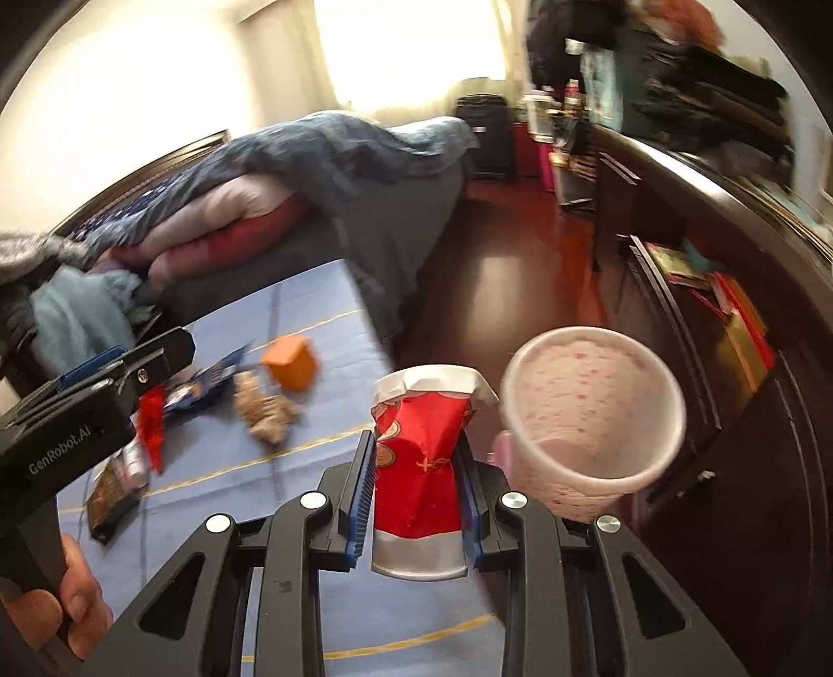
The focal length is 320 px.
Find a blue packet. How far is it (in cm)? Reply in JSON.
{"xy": [213, 378], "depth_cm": 30.2}
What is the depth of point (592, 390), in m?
0.428
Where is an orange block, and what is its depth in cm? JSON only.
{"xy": [290, 362], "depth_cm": 25.5}
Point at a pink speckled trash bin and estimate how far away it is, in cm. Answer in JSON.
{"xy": [593, 406], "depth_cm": 44.6}
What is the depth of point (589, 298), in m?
1.069
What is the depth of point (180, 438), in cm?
26.1
